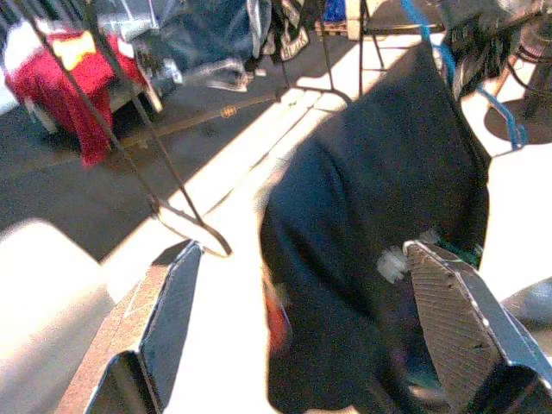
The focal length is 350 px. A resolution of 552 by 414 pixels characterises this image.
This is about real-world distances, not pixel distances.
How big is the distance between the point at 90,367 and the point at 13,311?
108.5cm

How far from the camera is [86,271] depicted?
940mm

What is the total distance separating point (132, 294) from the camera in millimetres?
80

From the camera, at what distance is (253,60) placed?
1199mm

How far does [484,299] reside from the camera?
0.076 metres

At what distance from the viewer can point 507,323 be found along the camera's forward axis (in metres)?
0.071

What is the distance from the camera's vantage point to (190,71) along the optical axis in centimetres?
117.8

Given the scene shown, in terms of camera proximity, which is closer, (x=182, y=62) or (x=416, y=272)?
(x=416, y=272)

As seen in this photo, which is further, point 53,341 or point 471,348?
point 53,341

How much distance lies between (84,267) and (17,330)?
7.91 inches

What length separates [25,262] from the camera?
100.6 centimetres

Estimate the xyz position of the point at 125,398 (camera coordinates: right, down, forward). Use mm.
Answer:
(-30, 39, 69)

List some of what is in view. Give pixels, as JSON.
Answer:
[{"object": "shirt", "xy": [379, 223]}]

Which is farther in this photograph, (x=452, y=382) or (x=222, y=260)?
(x=222, y=260)

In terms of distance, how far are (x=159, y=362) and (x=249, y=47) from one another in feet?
3.962

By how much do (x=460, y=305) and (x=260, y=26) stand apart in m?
1.225

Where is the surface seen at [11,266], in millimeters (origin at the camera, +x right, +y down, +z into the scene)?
(-774, 180, 1007)

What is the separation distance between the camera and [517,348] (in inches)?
2.58
